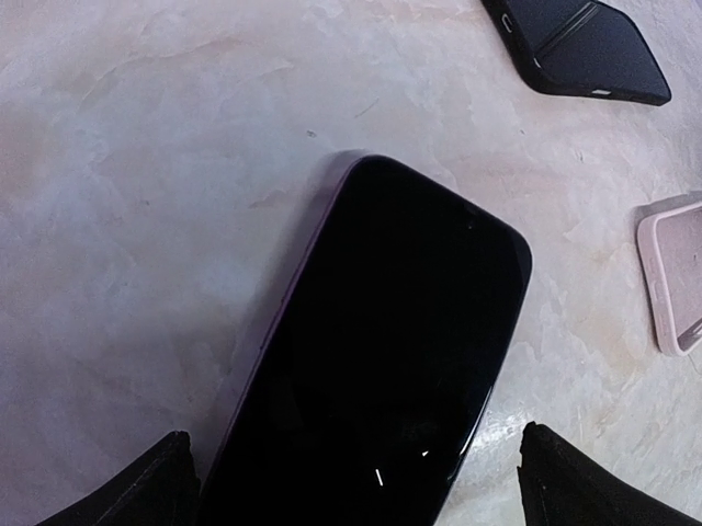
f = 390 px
I want to know how far pixel (242, 334) is from the camera. A rough figure will do. Answer: 107 mm
Give the depth of pixel (56, 250) relative to the camera. A rough figure will do. Answer: 95 mm
I need the actual distance from pixel (316, 163) to pixel (495, 204), not the on-screen one. A rough figure will do. Answer: 67 mm
Would you say pixel (94, 442) or pixel (280, 22) is farther from the camera? Answer: pixel (280, 22)
How far from the camera would you say pixel (500, 495) is? A rough figure will do. Answer: 120 mm
Checking: how far is pixel (316, 163) from my camera right now? A rough figure will do. Answer: 121 mm
